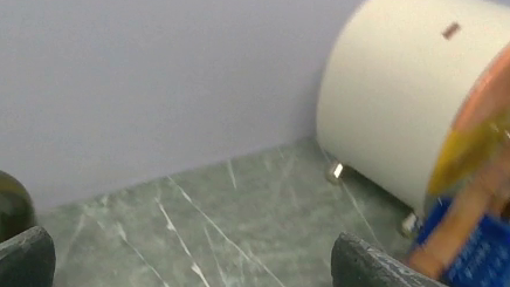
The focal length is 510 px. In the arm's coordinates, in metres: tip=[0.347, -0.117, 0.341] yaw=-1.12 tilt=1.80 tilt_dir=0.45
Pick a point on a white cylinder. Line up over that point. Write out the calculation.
White cylinder: at (434, 45)
Going straight down, the gripper lands: below the image
Offset right in the image ≈ 0.228 m
Offset up in the image ≈ 0.371 m
Image right, in the arm's axes = (cos(yaw), sin(yaw)) = (cos(-1.12), sin(-1.12)) = (0.436, -0.900)
Image up, in the arm's axes = (-sin(yaw), cos(yaw)) = (0.900, 0.436)
Move = offset right × image right + offset up × image up = 0.228 × (0.436, -0.900) + 0.371 × (0.900, 0.436) = (0.433, -0.043) m
Target = tip + move = (0.347, -0.117) + (0.433, -0.043) = (0.780, -0.160) m
Length of the move = √(0.433² + (-0.043)²) = 0.435 m
Lined up to begin with (within 0.02 m)? 0.435 ≥ 0.02, so no
